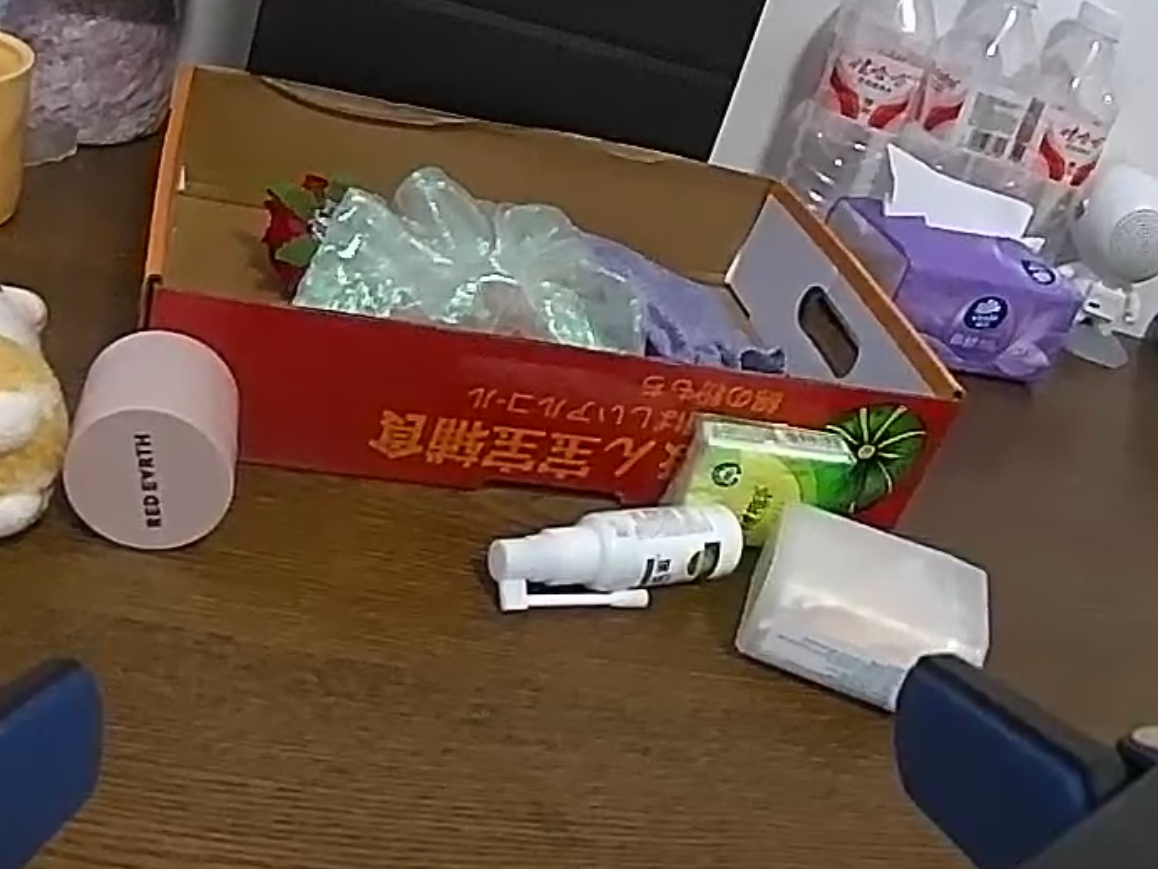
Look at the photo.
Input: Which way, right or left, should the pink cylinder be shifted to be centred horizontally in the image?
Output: right
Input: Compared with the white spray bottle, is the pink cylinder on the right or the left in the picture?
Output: left
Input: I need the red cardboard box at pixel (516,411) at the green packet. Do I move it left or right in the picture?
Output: right
